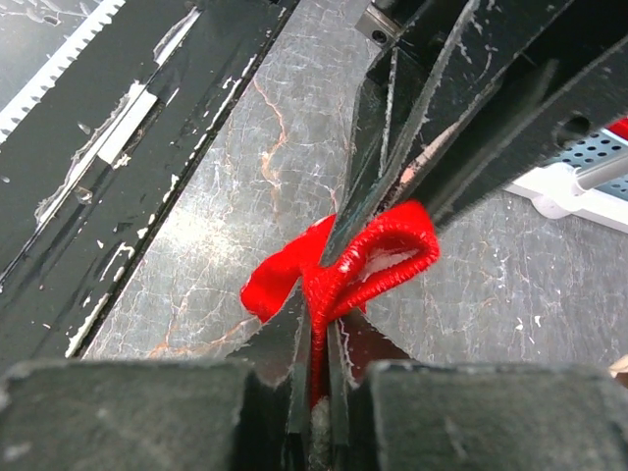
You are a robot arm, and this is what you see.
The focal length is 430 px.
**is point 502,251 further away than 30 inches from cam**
no

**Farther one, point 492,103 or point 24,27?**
point 24,27

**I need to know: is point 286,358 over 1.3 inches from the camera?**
yes

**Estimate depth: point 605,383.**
approximately 1.3 inches

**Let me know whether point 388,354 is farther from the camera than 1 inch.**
yes

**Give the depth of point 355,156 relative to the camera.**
approximately 6.1 inches

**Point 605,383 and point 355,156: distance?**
approximately 5.0 inches

